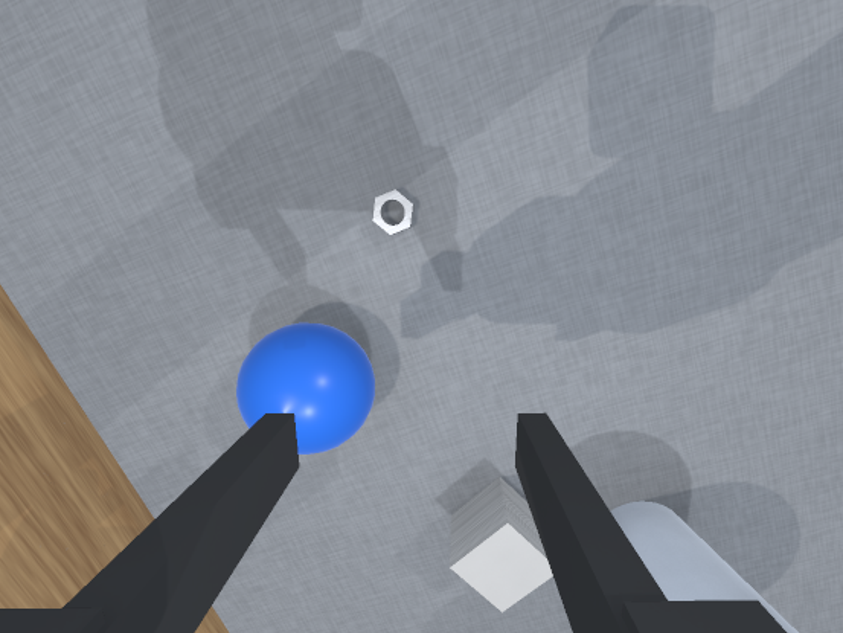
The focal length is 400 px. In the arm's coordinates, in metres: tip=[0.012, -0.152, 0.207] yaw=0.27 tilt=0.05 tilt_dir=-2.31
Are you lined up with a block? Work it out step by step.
Block: pixel (497, 546)
Where the gripper would land: (429, 347)
Error right in the image ≈ 0.040 m
Error up in the image ≈ -0.100 m
Image right, in the arm's axes = (cos(yaw), sin(yaw)) = (cos(0.27), sin(0.27)) = (0.964, 0.267)
Image up, in the arm's axes = (-sin(yaw), cos(yaw)) = (-0.267, 0.964)
Move = error right * image right + error up * image up = 0.040 * (0.964, 0.267) + (-0.100) * (-0.267, 0.964) = (0.065, -0.086) m
Goal = tip + move = (0.012, -0.152) + (0.065, -0.086) = (0.077, -0.238) m
Distance to move = sqrt(0.065^2 + (-0.086)^2) = 0.108 m
Lined up (within 0.02 m)? 0.108 >= 0.02, so no
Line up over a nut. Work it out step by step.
Nut: pixel (381, 206)
Where the gripper would land: (429, 347)
Error right in the image ≈ -0.024 m
Error up in the image ≈ 0.076 m
Image right, in the arm's axes = (cos(yaw), sin(yaw)) = (cos(0.27), sin(0.27)) = (0.964, 0.267)
Image up, in the arm's axes = (-sin(yaw), cos(yaw)) = (-0.267, 0.964)
Move = error right * image right + error up * image up = -0.024 * (0.964, 0.267) + 0.076 * (-0.267, 0.964) = (-0.043, 0.067) m
Goal = tip + move = (0.012, -0.152) + (-0.043, 0.067) = (-0.031, -0.085) m
Distance to move = sqrt((-0.043)^2 + 0.067^2) = 0.080 m
Lined up to begin with (within 0.02 m)? 0.080 >= 0.02, so no
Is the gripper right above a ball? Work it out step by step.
Ball: pixel (308, 383)
Where the gripper would land: (429, 347)
Error right in the image ≈ -0.049 m
Error up in the image ≈ 0.000 m
Image right, in the arm's axes = (cos(yaw), sin(yaw)) = (cos(0.27), sin(0.27)) = (0.964, 0.267)
Image up, in the arm's axes = (-sin(yaw), cos(yaw)) = (-0.267, 0.964)
Move = error right * image right + error up * image up = -0.049 * (0.964, 0.267) + 0.000 * (-0.267, 0.964) = (-0.047, -0.013) m
Goal = tip + move = (0.012, -0.152) + (-0.047, -0.013) = (-0.035, -0.165) m
Distance to move = sqrt((-0.047)^2 + (-0.013)^2) = 0.049 m
Lined up (within 0.02 m)? 0.049 >= 0.02, so no
